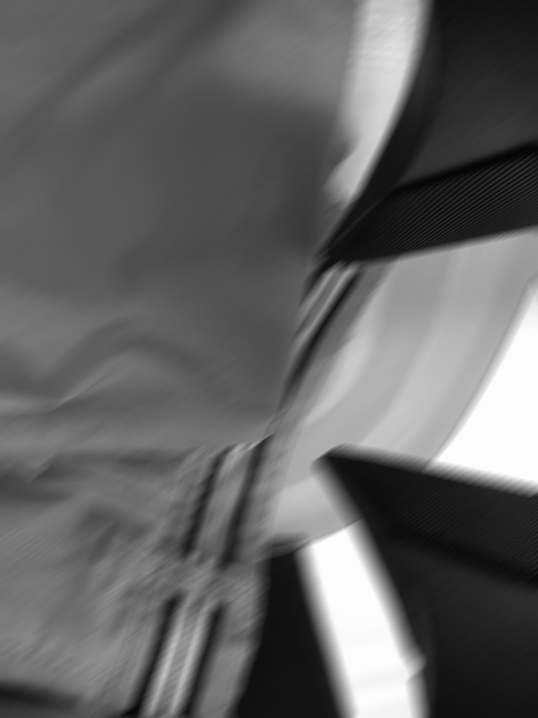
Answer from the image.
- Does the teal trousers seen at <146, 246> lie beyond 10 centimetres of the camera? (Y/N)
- Y
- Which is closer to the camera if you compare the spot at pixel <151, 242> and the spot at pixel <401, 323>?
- the spot at pixel <151, 242>
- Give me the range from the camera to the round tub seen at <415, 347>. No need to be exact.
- 20 centimetres
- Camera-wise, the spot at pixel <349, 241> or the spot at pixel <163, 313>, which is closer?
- the spot at pixel <349, 241>
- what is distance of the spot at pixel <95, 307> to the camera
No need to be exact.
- 15 centimetres
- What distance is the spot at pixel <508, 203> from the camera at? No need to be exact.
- 9 centimetres
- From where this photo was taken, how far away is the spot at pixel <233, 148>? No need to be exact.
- 14 centimetres
